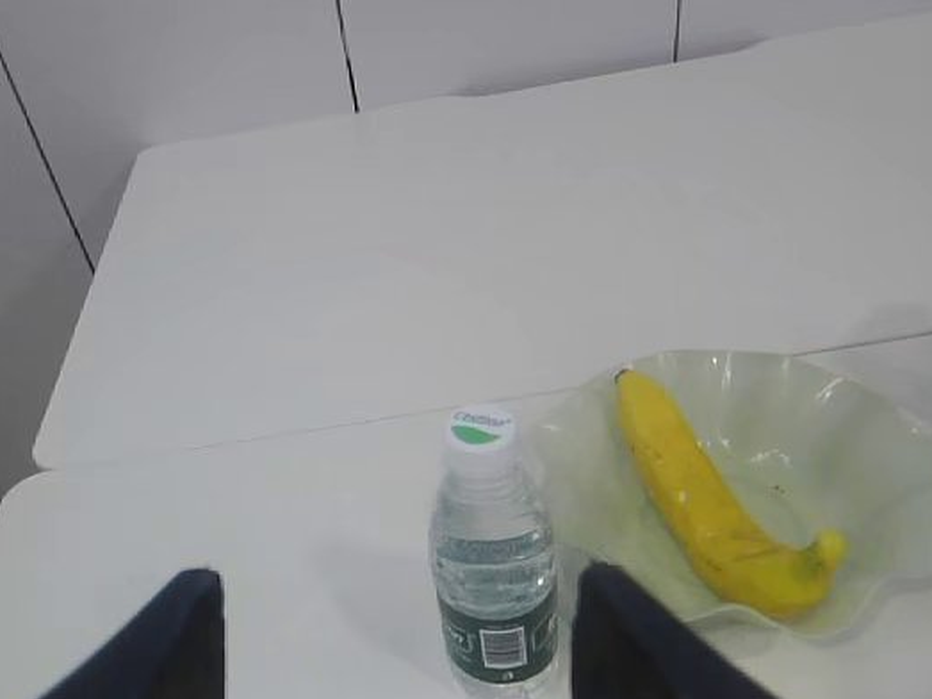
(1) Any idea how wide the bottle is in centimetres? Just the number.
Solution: 5.7
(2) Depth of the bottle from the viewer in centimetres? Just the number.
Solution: 38.5
